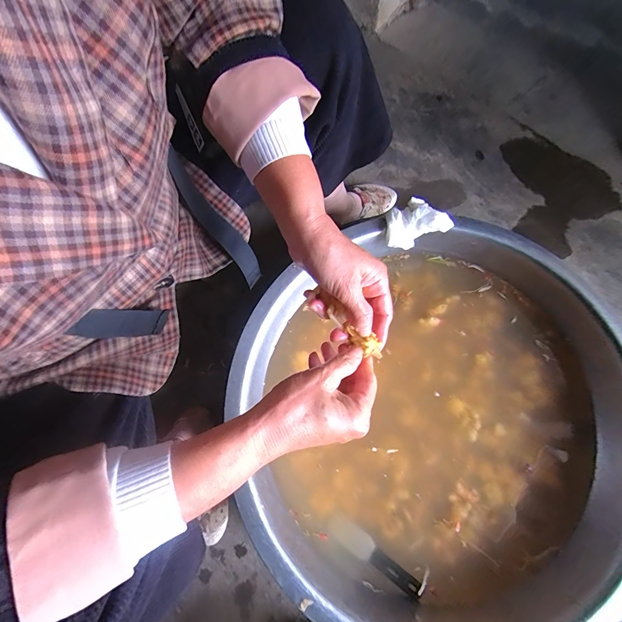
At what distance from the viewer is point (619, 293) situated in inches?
28.37

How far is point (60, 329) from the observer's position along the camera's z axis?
212mm

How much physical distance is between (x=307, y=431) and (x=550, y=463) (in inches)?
21.00

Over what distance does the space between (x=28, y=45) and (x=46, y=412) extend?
0.396 meters

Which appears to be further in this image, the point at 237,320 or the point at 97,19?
the point at 237,320

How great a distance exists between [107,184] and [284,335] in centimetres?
41.7

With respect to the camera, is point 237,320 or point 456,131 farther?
point 456,131

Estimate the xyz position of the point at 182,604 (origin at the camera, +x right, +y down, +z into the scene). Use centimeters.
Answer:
(-22.6, 51.6, 55.9)

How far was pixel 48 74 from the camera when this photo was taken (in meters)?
0.143

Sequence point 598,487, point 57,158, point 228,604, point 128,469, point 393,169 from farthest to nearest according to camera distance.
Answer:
point 393,169 > point 228,604 > point 598,487 > point 128,469 > point 57,158

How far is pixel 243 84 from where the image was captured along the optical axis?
260 millimetres

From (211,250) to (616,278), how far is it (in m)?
0.886

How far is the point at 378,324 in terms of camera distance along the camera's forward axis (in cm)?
31.1

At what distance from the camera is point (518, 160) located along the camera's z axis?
2.672 ft

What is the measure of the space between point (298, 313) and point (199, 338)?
0.241 metres

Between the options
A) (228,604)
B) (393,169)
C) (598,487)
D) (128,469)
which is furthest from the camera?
(393,169)

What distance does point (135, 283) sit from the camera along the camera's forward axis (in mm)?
292

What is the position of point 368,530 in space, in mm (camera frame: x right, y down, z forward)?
(95, 364, 527)

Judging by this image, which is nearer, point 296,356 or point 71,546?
point 71,546

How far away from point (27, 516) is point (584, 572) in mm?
641

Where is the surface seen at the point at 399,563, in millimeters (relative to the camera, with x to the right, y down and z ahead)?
(142, 404, 508)

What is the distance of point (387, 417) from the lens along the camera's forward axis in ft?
1.895

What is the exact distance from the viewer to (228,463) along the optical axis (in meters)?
0.213
